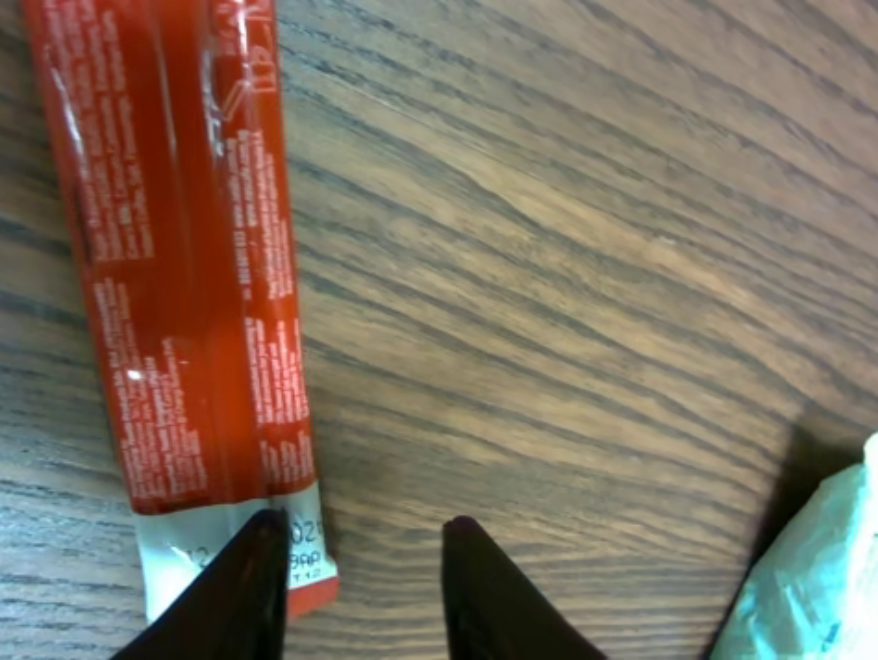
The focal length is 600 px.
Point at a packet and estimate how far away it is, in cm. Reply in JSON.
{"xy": [156, 63], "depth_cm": 7.4}
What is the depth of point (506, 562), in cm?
7.5
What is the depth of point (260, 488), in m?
0.098
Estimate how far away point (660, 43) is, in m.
0.108
